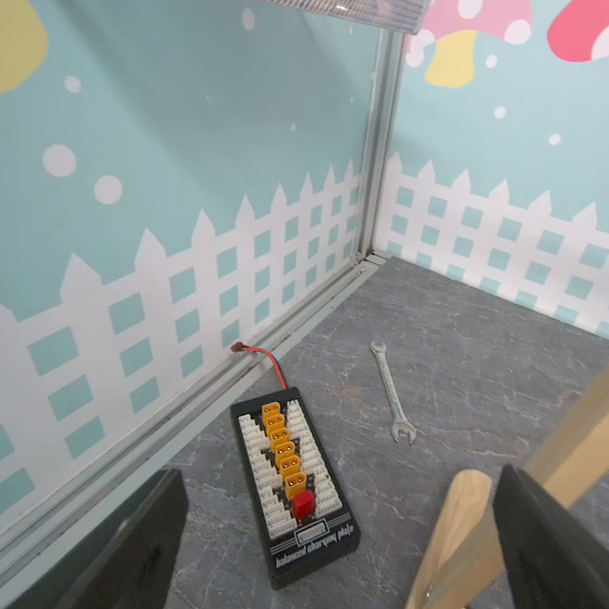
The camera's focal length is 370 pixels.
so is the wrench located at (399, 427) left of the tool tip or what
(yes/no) no
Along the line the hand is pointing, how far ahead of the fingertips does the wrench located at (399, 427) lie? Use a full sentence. The forward offset of the wrench located at (399, 427) from the gripper's fingertips along the approach axis is 19.8 centimetres.
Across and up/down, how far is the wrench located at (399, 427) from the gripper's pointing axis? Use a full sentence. In the gripper's own frame, pointing the fingers straight at the wrench located at (399, 427) calls for a shift of 6.1 centimetres to the right and 19.0 centimetres down.
